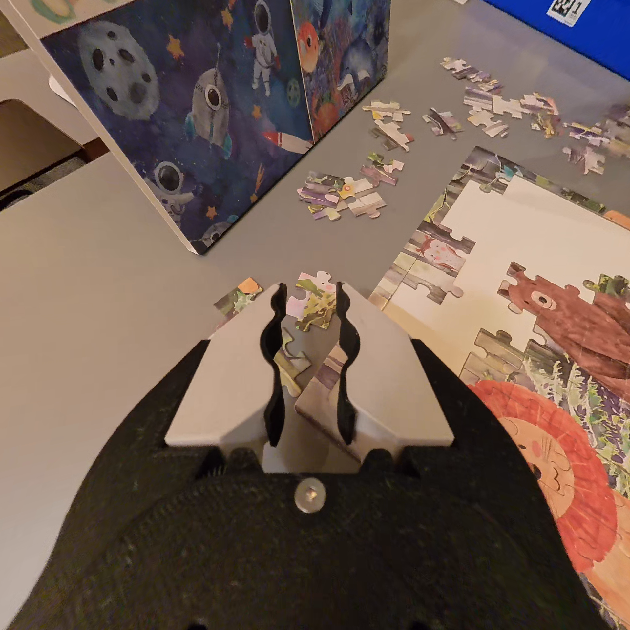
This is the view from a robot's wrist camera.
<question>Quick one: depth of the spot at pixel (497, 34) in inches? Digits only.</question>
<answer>14.1</answer>
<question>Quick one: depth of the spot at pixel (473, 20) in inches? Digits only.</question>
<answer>14.6</answer>
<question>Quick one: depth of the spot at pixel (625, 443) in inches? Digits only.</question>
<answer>6.3</answer>
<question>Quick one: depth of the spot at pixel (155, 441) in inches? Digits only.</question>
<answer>2.5</answer>
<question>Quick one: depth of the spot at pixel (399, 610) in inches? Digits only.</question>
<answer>1.5</answer>
